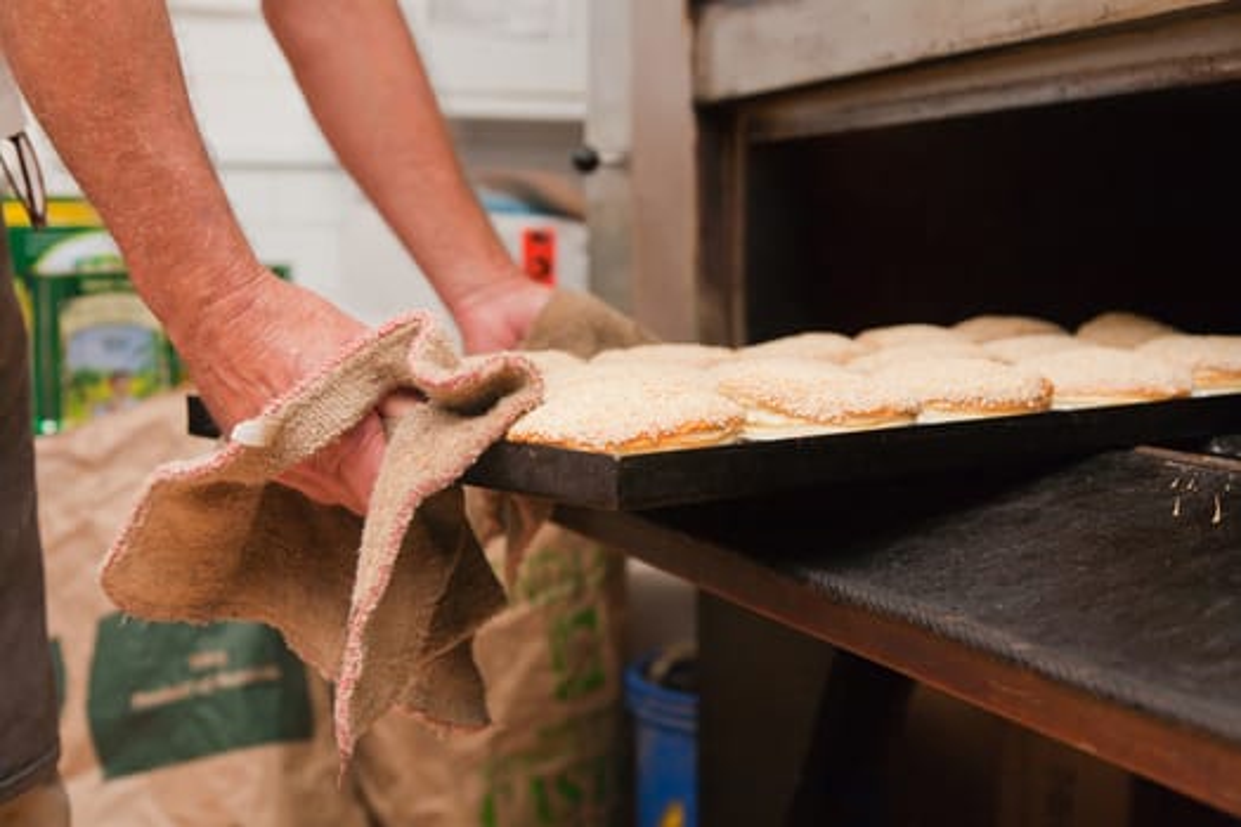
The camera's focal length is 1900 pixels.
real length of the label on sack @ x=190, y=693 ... 21.0 cm
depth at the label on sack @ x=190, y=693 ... 183.9 cm
